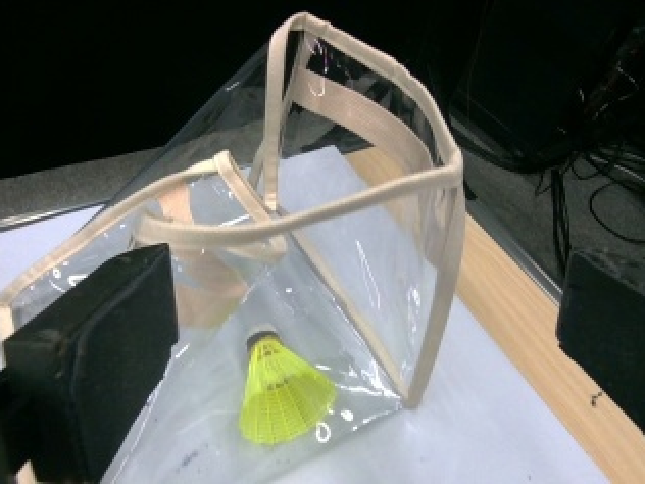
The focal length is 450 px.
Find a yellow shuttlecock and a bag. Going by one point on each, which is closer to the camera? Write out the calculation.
Yellow shuttlecock: pixel (290, 393), depth ~ 30.0 cm
Bag: pixel (299, 199), depth ~ 45.5 cm
Compare the depths: 30.0 < 45.5
Closer: yellow shuttlecock
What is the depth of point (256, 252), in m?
0.279
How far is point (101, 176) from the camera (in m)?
1.364
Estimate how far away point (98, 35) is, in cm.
100.4
